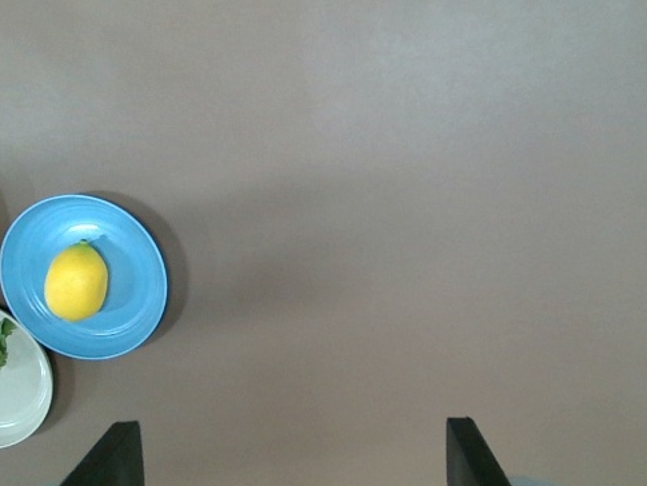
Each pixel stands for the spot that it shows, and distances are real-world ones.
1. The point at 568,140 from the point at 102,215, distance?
52.6 cm
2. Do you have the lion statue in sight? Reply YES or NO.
NO
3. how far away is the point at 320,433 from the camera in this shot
65.1 cm
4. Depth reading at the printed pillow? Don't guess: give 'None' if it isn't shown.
None
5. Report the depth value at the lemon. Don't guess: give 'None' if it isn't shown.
56.2 cm
